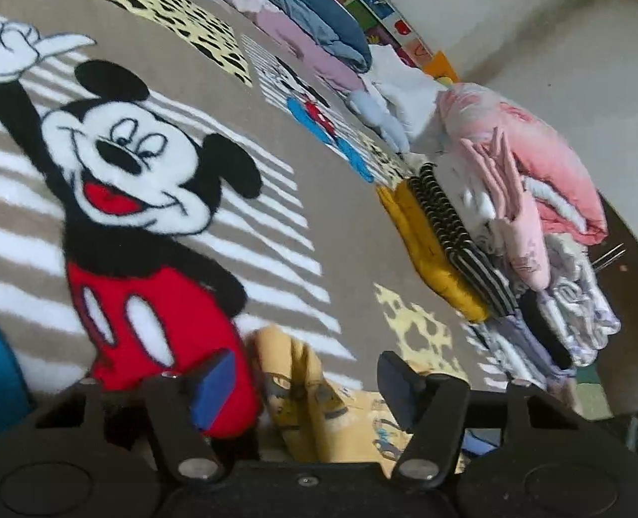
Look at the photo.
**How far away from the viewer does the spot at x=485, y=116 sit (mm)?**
927

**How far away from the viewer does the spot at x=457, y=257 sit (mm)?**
410

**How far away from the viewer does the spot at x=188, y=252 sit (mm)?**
168

